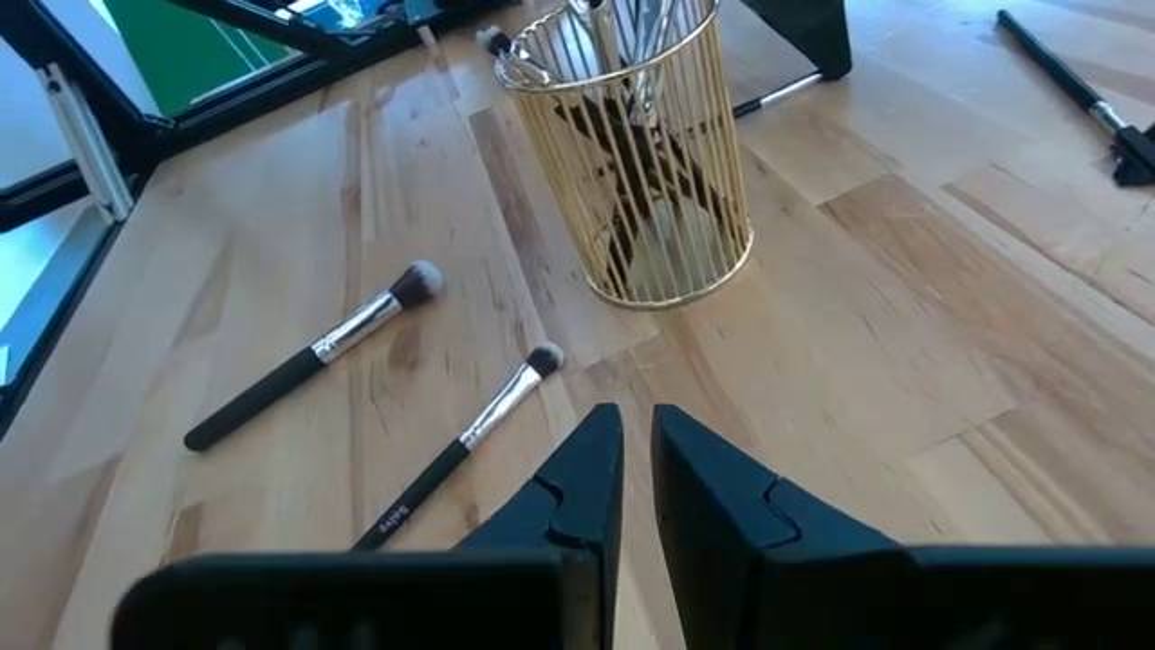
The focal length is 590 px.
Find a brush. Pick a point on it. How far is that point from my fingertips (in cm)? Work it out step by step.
Where the fingertips would meet: at (644, 428), depth ~ 10.9 cm
Brush: at (419, 286), depth ~ 29.9 cm
Ahead = object depth - fingertip depth = 29.9 - 10.9 = 19.0 cm
Right of the fingertips ~ -9.6 cm
Down from the fingertips ~ -4.0 cm
Distance = sqrt(ahead**2 + right**2 + down**2) = sqrt(19.0**2 + (-9.6)**2 + (-4.0)**2) = 21.7 cm
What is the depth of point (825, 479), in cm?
17.9
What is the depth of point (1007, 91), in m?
0.275
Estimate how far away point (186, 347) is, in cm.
34.7
